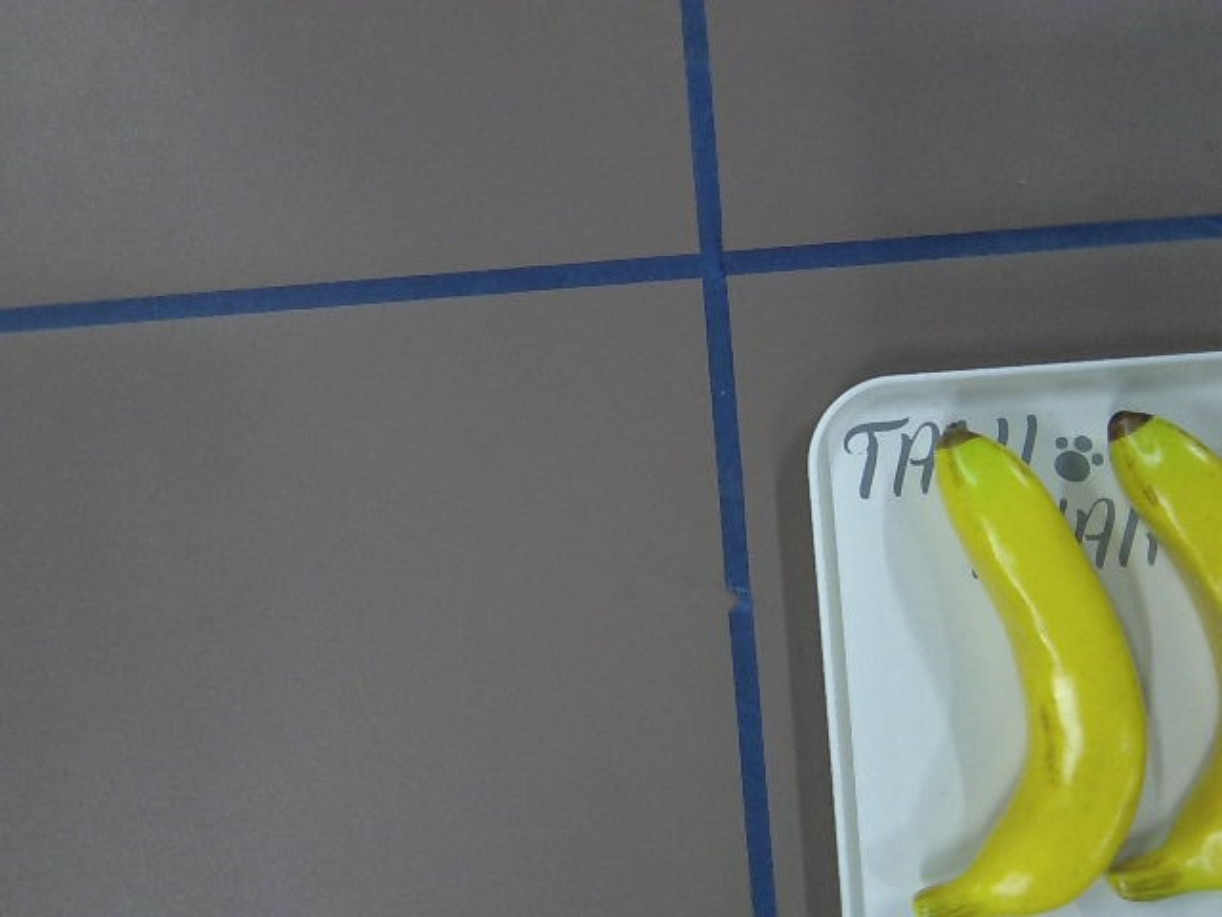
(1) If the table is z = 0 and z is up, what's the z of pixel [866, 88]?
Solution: 0.0 cm
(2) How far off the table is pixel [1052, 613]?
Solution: 3.2 cm
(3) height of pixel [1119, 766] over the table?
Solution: 3.0 cm
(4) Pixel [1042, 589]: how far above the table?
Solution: 3.2 cm
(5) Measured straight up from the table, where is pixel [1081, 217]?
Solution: 0.0 cm
